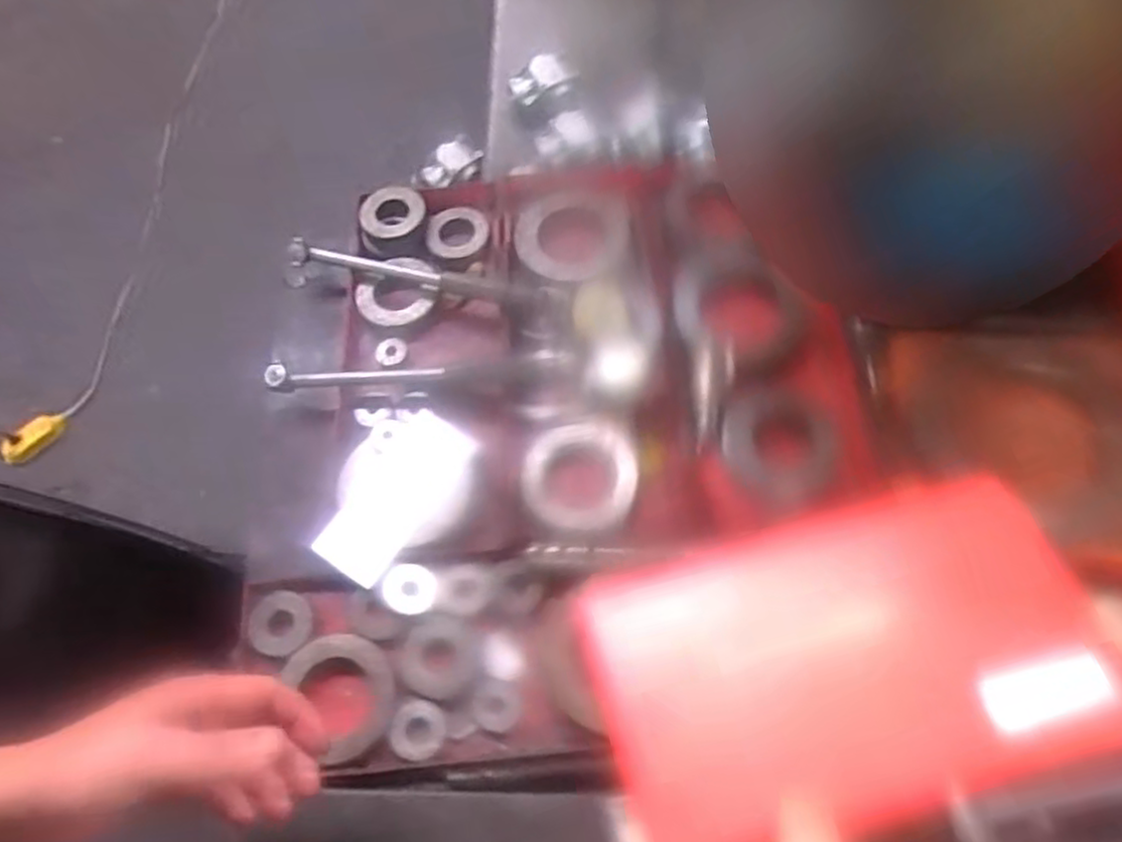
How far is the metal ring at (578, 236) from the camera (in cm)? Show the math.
Endpoints: (513, 236), (630, 236)
Real span ≈ 11.7 cm
Span in the image = 630 − 513 = 117 px
Focal length ≈ 740 px
Depth = focal length × real span ÷ span in the image = 740 × 11.7 ÷ 117 = 74.0 cm
